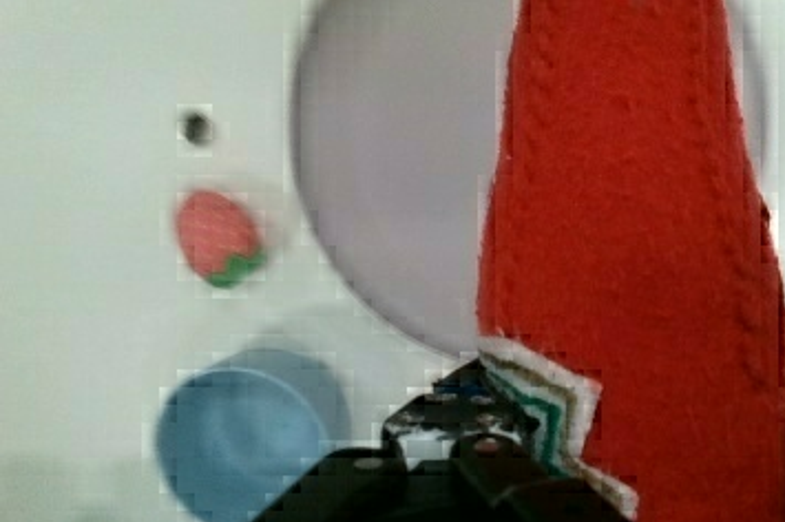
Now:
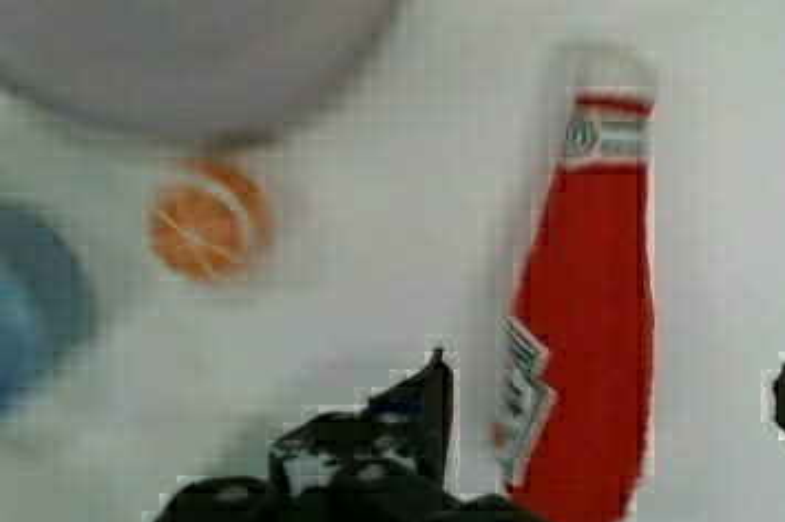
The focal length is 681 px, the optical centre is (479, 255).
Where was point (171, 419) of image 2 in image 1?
out of view
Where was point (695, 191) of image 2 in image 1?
out of view
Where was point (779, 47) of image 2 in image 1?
out of view
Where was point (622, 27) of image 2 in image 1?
out of view
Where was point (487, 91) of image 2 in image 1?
out of view
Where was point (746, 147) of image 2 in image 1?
out of view
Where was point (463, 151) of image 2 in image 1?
out of view
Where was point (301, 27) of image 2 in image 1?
out of view
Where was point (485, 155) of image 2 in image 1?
out of view
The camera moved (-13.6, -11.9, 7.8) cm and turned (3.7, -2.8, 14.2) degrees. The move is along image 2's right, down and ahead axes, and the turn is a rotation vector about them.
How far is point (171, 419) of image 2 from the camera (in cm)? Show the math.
Match in image 1: out of view, so can't triangulate
Depth by eye ≈ 29.7 cm
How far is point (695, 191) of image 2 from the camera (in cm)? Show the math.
Match in image 1: out of view, so can't triangulate
Depth by eye ≈ 30.5 cm
